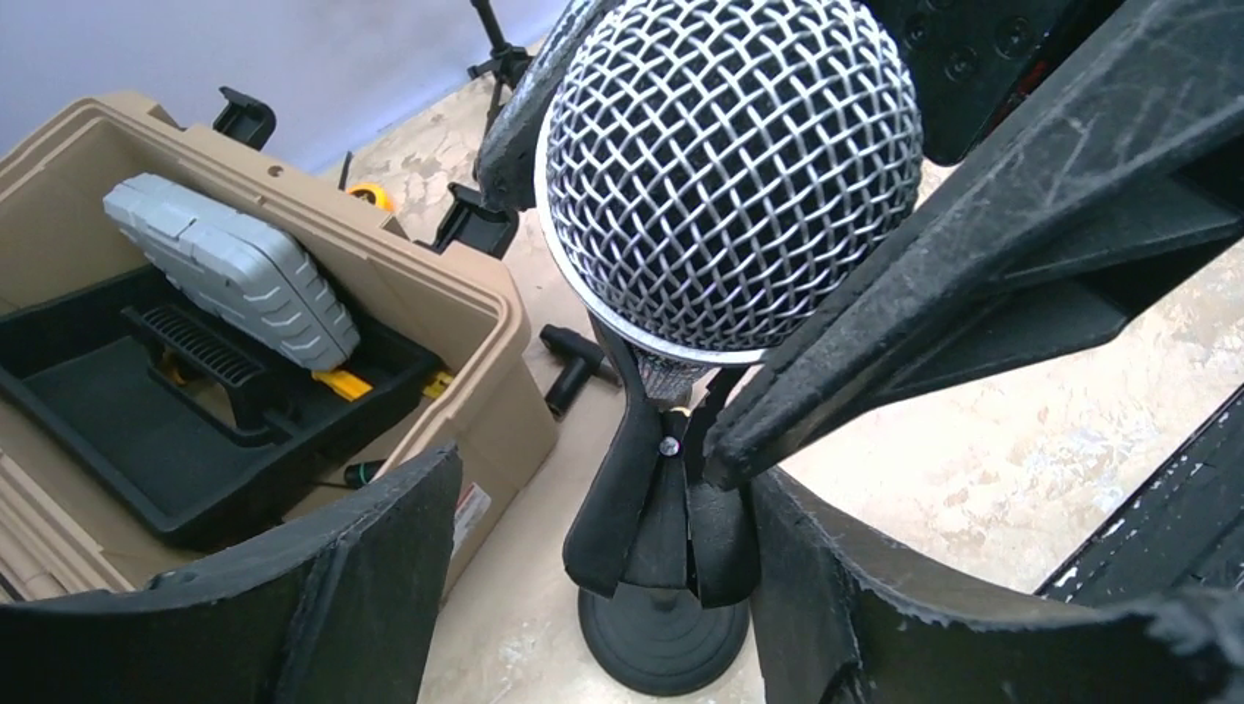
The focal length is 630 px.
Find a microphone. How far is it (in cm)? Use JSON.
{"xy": [728, 147], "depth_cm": 7.3}
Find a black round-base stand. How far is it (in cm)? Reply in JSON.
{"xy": [662, 644], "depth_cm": 38.5}
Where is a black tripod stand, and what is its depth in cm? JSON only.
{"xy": [506, 62], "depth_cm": 61.3}
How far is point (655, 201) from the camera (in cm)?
7.6
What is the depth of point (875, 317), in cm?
7.2
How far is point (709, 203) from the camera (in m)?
0.074
